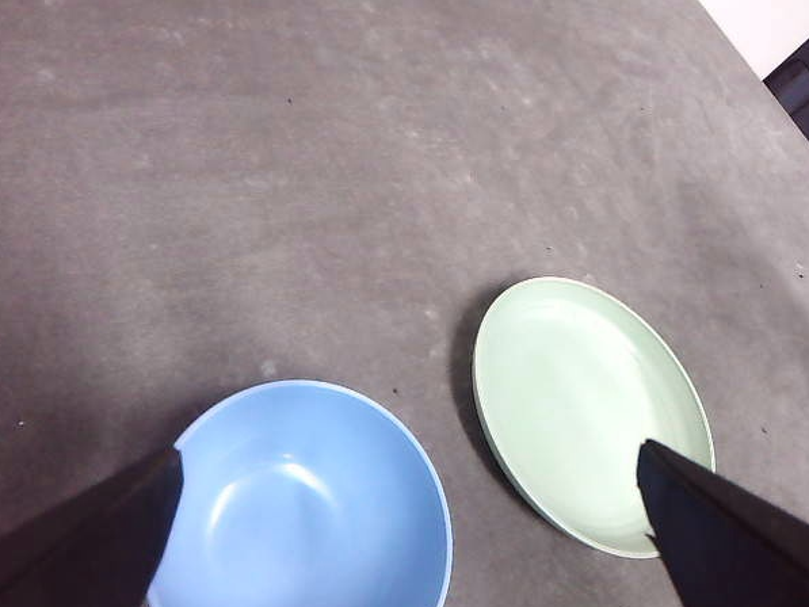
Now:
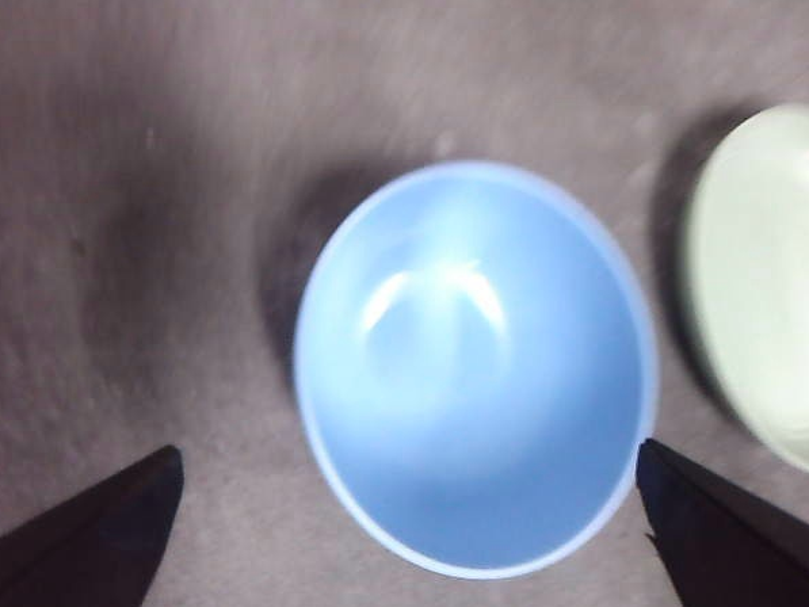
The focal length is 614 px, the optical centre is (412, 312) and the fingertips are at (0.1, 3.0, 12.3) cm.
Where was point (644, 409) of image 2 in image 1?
[448, 557]
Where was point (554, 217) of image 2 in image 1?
[358, 410]
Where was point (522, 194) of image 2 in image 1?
[329, 396]
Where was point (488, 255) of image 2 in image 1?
[310, 448]
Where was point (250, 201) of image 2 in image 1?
[108, 454]
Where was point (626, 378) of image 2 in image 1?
[432, 533]
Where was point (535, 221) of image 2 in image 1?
[343, 415]
